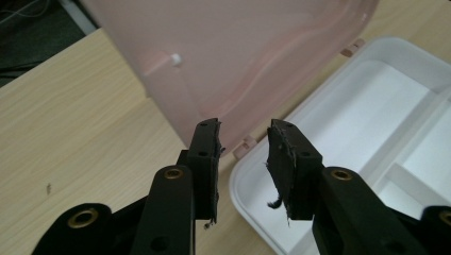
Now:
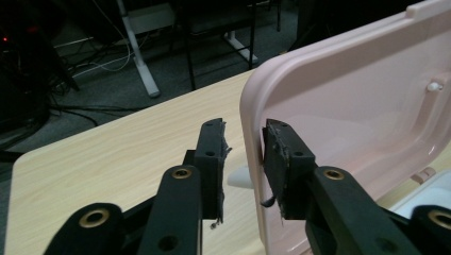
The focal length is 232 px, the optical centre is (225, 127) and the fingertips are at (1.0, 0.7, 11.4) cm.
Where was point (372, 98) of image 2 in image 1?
out of view
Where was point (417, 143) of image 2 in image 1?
[347, 15]
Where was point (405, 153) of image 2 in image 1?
[337, 29]
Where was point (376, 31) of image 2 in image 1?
out of view
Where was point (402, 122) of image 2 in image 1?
out of view
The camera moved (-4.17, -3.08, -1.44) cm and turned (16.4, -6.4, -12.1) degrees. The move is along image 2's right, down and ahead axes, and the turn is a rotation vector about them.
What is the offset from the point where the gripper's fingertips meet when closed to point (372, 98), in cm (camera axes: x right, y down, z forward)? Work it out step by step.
Same point in image 1: out of view, so can't triangulate
Depth: about 18.6 cm
Right of the camera = (x - centre x) * depth / focal length = (372 - 225) * 18.6 / 232 = 11.8 cm
Down from the camera = (y - centre y) * depth / focal length = (98 - 127) * 18.6 / 232 = -2.3 cm
Offset = (right, down, depth) - fingertips = (11.8, -2.3, 18.6) - (1.0, 0.7, 11.4) = (10.8, -3.0, 7.2) cm
Would the fingertips close on that exact spot? no
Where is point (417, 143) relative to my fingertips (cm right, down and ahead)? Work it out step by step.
Same point in image 1: (347, 15)
Lens distortion: small
Without the rotation = (347, 15) rotated by (-16.4, 6.4, 12.1) degrees = (385, 113)
Shift in x = 385 - 417 = -32 px
Pixels from centre = 385 - 225 = 160 px
Depth = (focal length * move right - pixels from centre * move ahead) / shift = (232 * (-4.17) - 160 * (-1.44)) / (-32) = (-967.44 - (-230.4)) / (-32) = -737.04 / (-32) = 23.0 cm
Right of the camera: about 19.3 cm
Down from the camera: about 1.6 cm
Offset = (right, down, depth) - fingertips = (19.3, 1.6, 23.0) - (1.0, 0.7, 11.4) = (18.3, 0.9, 11.6) cm
Would the fingertips close on that exact spot? no
